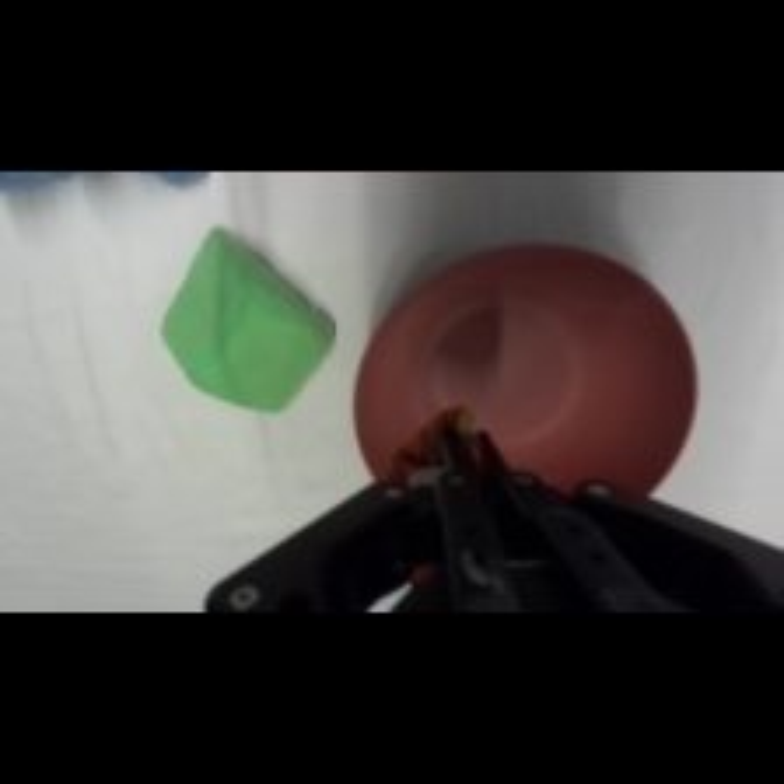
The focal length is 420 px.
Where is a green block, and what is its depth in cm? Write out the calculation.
Position in the image: (239, 334)
Endpoints: (182, 288), (305, 381)
Apparent size = sqrt((305 - 182)^2 + (381 - 288)^2) = 154 px
Real size: about 9.3 cm
Distance from the camera = focal length * real size / apparent size = 420 * 9.3 / 154 = 25.4 cm
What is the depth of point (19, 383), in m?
0.32
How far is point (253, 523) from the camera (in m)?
0.34
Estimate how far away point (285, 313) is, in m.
0.24
